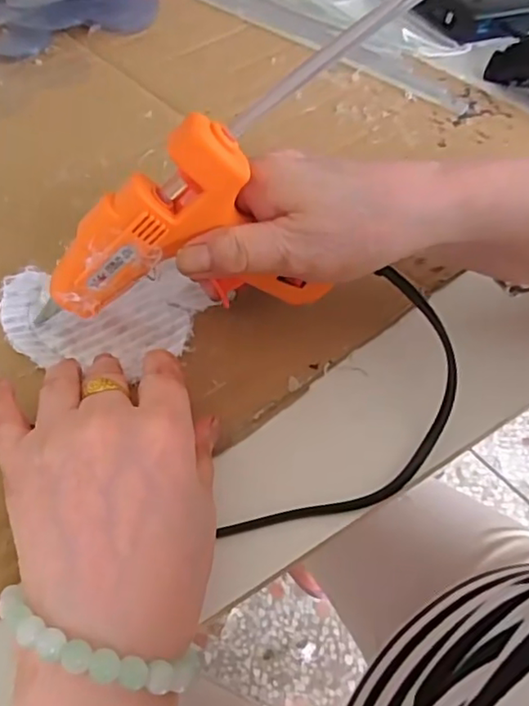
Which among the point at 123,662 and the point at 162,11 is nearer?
the point at 123,662

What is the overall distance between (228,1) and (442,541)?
1.613 ft

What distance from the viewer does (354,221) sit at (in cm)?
26.6

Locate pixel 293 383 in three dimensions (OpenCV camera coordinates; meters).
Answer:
(0.011, 0.017, 0.312)

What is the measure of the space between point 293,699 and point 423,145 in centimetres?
83.7

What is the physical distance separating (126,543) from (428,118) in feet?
1.284

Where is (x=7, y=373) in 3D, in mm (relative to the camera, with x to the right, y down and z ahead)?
(-133, 11, 283)

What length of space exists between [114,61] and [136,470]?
16.01 inches

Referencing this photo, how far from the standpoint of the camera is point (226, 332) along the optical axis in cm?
32.0

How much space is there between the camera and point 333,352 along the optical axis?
330mm

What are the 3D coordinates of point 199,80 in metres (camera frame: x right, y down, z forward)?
(-0.058, -0.214, 0.480)

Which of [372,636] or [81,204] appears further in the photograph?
[372,636]

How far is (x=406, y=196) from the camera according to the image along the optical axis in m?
0.271

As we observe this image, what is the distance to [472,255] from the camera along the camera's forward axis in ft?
1.014

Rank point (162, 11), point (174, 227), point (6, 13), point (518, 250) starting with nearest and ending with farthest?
point (174, 227)
point (518, 250)
point (6, 13)
point (162, 11)

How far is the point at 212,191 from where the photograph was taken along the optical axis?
0.851 feet

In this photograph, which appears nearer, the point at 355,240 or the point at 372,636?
the point at 355,240

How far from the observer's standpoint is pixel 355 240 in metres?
0.268

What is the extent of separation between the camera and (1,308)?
0.303 m

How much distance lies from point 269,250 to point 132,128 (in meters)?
0.222

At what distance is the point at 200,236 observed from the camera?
0.879ft

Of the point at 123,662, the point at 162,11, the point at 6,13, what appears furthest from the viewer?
the point at 162,11

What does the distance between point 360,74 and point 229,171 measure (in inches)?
11.20
